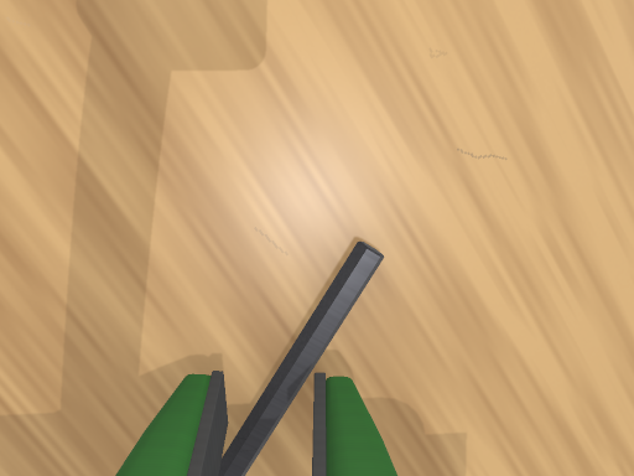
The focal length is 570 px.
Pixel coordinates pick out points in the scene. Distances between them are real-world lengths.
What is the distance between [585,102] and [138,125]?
9.3 centimetres

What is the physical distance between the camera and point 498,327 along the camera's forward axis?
13.1cm

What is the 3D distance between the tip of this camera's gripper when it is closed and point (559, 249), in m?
0.072

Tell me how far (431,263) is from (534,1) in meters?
0.057

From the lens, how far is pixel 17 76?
110mm

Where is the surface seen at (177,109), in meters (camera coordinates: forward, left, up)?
(0.114, 0.028, 0.025)

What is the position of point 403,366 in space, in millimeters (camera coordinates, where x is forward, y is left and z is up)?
(130, -20, -29)

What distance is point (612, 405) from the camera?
0.138 meters

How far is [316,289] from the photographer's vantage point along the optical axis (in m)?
0.125

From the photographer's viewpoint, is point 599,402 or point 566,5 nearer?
point 566,5

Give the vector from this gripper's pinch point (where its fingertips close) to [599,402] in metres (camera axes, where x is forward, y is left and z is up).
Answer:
(0.015, -0.078, -0.005)

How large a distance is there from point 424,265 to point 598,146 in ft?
0.149

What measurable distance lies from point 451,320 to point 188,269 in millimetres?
59

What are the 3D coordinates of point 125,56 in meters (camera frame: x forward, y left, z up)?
(0.111, 0.037, 0.035)

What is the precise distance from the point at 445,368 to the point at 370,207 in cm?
4.2

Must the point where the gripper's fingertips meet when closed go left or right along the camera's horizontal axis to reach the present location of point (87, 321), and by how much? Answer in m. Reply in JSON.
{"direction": "left", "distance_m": 0.038}

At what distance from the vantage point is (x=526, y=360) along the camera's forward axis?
13.3cm

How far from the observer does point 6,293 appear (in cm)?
11.8

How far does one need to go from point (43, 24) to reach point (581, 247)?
0.395ft

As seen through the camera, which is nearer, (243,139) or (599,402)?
(243,139)

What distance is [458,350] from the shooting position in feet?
0.430

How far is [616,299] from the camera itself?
0.132 metres

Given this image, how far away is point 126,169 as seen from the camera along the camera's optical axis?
115 millimetres
